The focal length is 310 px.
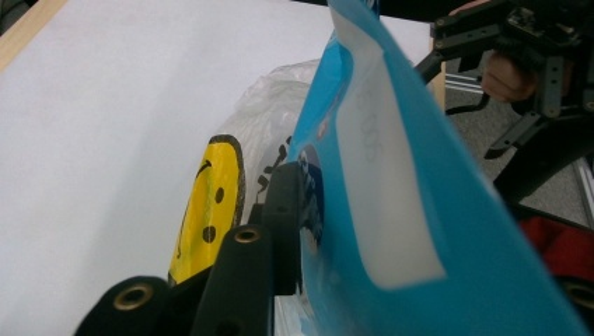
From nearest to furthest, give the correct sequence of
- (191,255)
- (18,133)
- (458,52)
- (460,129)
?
(191,255)
(458,52)
(18,133)
(460,129)

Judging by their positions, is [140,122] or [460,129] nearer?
[140,122]

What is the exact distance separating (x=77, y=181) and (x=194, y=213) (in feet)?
0.570

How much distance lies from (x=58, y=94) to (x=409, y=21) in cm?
45.9

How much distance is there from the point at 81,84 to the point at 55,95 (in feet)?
0.098

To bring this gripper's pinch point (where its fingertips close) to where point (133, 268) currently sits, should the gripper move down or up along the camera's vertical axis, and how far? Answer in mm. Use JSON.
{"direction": "down", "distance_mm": 81}

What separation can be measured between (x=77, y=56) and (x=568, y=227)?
642 millimetres

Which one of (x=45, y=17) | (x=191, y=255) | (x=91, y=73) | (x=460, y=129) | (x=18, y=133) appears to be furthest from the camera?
(x=460, y=129)

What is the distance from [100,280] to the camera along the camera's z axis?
261 millimetres

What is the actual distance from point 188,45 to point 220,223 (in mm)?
289

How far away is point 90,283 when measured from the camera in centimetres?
25.9

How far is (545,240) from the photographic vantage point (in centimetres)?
36.1

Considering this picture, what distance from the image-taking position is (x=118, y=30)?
15.71 inches

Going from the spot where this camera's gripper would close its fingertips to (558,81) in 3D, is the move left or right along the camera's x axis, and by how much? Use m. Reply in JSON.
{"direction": "right", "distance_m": 0.178}

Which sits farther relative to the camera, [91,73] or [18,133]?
[91,73]

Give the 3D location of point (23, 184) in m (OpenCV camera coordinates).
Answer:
(-0.269, 0.016, 0.296)

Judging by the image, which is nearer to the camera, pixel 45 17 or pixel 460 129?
pixel 45 17

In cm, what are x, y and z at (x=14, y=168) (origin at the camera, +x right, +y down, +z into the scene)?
(-28.4, 0.1, 30.3)

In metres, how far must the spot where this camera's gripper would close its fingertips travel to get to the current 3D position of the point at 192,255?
0.126

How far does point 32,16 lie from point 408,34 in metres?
0.514

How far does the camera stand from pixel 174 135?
1.087 feet

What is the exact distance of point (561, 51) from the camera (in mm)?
221

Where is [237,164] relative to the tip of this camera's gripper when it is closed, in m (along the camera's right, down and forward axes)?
(-0.052, -0.010, 0.100)

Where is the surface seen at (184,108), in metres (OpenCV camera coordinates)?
(-0.130, -0.069, 0.348)

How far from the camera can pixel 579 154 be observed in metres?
0.399

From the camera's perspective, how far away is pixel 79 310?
25.0 cm

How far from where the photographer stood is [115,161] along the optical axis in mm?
313
